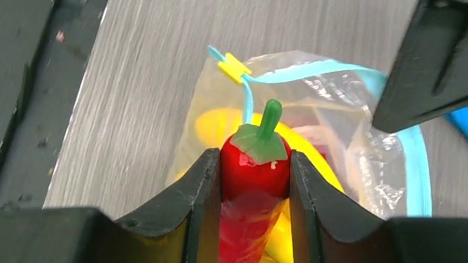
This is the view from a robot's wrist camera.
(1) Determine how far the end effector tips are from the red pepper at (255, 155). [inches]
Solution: About 0.6 inches.
